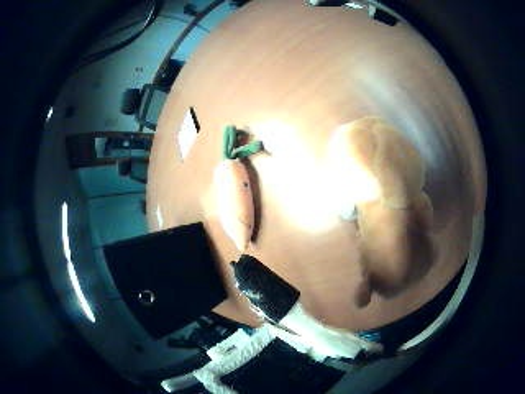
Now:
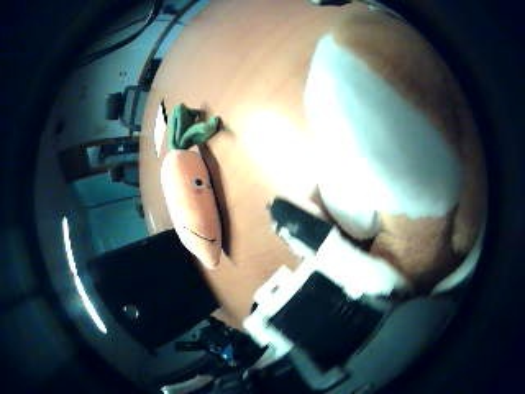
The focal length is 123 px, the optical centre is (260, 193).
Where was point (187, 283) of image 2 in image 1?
[202, 273]
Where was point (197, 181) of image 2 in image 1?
[245, 183]
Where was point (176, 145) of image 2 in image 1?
[228, 155]
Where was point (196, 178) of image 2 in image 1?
[244, 181]
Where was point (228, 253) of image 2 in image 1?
[254, 239]
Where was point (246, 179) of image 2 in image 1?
[280, 186]
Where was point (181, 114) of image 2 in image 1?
[233, 132]
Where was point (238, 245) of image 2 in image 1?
[266, 233]
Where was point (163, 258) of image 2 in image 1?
[184, 248]
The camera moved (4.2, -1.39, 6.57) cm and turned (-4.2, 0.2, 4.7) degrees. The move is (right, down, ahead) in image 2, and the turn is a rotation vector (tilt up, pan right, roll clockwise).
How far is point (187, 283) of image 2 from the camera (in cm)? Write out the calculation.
Match in image 1: (202, 273)
Lens distortion: too large to triangulate
Estimated depth ≈ 24.6 cm
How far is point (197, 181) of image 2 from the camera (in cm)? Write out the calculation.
Match in image 1: (245, 183)
Lens distortion: small
Without the rotation = (245, 183) rotated by (4.2, -0.2, -4.7) degrees = (243, 175)
Shift in x = 243 - 197 = 46 px
Pixels from centre = 243 - 260 = -17 px
Depth = (focal length * move right - pixels from centre * move ahead) / shift = (123 * 4.2 - (-17) * 6.57) / 46 = (516.6 - (-111.69)) / 46 = 628.29 / 46 = 13.7 cm
